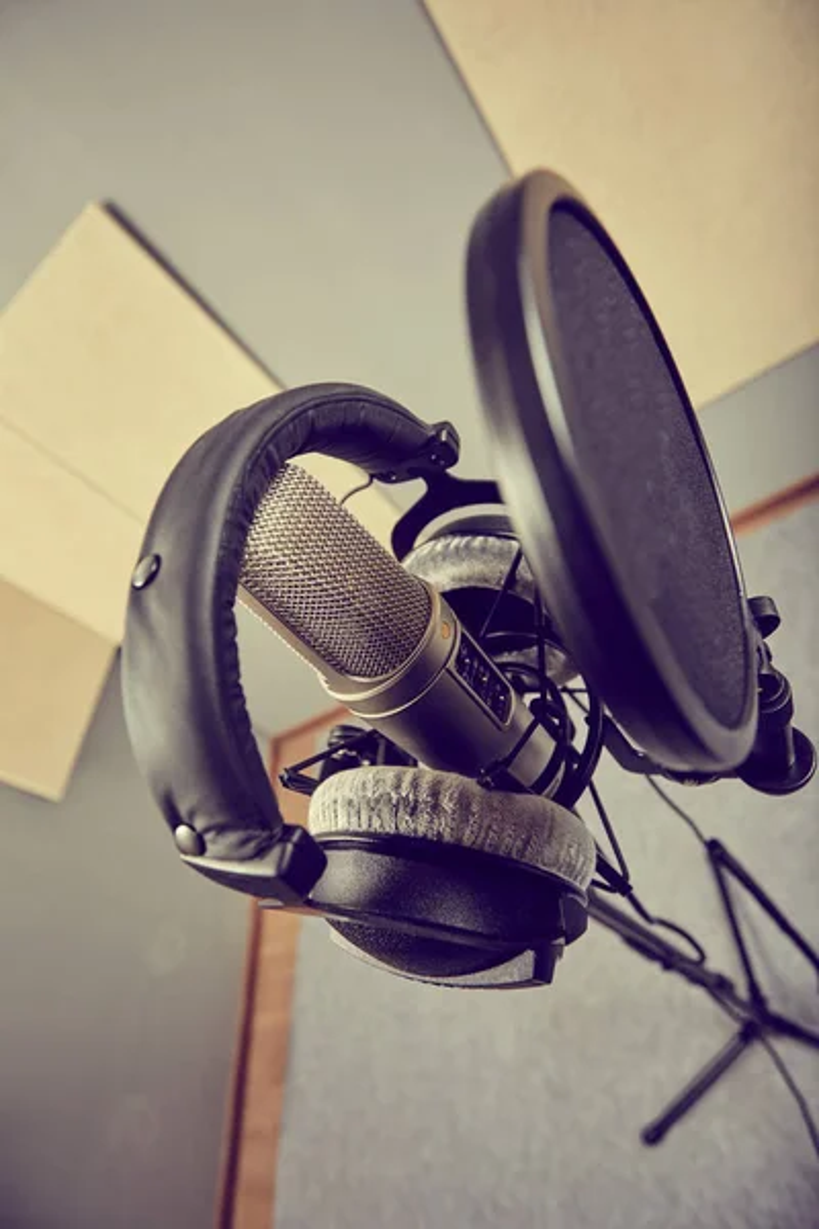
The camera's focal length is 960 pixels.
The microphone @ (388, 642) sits 32 cm from the camera.
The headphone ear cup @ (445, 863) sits 33 cm from the camera.
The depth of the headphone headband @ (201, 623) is 26 cm.
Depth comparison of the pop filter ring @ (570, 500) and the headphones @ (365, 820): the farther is the headphones.
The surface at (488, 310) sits 23 cm from the camera.
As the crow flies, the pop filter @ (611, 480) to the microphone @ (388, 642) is 11 cm.
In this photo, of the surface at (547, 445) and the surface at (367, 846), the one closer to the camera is the surface at (547, 445).
